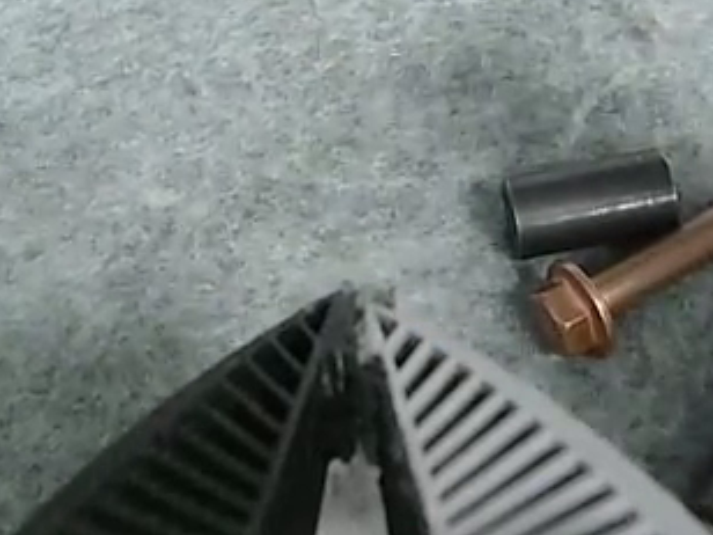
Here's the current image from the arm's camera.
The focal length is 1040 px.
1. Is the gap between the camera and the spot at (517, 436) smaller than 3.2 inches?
no
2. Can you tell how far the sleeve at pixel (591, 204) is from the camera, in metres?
0.203 metres
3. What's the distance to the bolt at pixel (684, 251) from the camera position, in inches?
7.9 inches
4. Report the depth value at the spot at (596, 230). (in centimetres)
20.3 centimetres
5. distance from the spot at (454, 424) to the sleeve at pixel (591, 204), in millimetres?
106 millimetres
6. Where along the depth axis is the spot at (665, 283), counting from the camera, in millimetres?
200 millimetres
